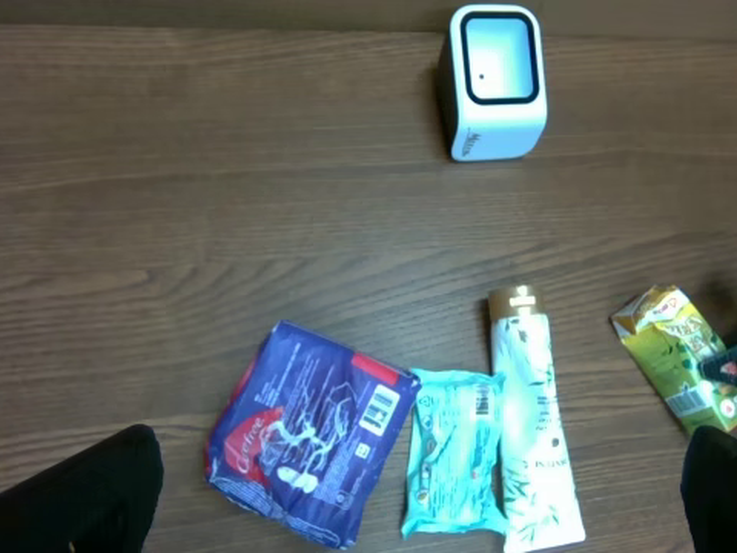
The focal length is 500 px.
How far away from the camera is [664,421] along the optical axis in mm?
437

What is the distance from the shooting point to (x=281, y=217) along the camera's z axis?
18.25 inches

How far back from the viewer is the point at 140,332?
1.383ft

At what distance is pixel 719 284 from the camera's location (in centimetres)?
48.5

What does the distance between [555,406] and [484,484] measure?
0.084 m

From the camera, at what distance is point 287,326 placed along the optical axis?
381 mm

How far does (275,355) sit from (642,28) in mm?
564

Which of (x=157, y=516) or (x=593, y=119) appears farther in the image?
(x=593, y=119)

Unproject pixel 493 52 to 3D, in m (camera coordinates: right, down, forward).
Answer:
(0.115, -0.204, 0.446)

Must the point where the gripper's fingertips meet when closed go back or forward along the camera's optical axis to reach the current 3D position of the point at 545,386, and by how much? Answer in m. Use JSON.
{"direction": "forward", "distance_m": 0.298}

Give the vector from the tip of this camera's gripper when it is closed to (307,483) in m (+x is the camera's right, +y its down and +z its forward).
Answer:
(-0.048, 0.105, 0.245)

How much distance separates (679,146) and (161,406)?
1.922 ft

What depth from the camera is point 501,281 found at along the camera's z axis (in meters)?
0.464

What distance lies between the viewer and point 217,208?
461mm

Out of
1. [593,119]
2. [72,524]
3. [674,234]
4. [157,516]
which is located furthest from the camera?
[593,119]

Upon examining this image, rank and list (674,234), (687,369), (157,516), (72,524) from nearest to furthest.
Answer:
(72,524)
(157,516)
(687,369)
(674,234)

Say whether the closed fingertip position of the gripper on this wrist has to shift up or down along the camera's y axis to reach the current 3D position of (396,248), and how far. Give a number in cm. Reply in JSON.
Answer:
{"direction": "up", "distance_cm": 6.0}

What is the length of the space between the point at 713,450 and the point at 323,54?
20.70 inches

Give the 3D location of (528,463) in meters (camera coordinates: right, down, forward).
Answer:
(0.126, 0.147, 0.380)

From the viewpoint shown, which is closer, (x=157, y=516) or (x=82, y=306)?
(x=157, y=516)

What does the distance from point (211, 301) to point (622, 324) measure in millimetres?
374

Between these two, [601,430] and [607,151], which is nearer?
[601,430]

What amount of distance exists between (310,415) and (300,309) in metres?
0.111

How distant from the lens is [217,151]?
1.567ft

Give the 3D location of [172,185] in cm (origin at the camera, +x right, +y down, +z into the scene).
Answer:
(-17.4, -8.2, 46.3)

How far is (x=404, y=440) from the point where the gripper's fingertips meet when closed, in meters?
0.333

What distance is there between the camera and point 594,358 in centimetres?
44.9
